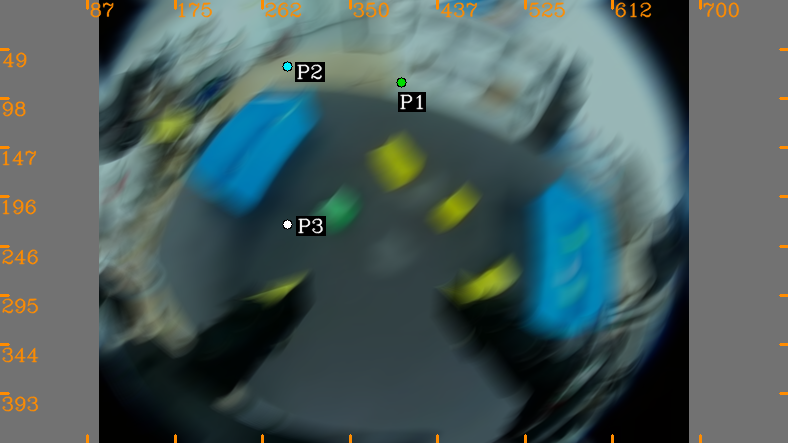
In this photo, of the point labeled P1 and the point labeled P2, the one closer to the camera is the point labeled P1.
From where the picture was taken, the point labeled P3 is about 25.9cm away.
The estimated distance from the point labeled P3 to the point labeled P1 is 149.4cm.
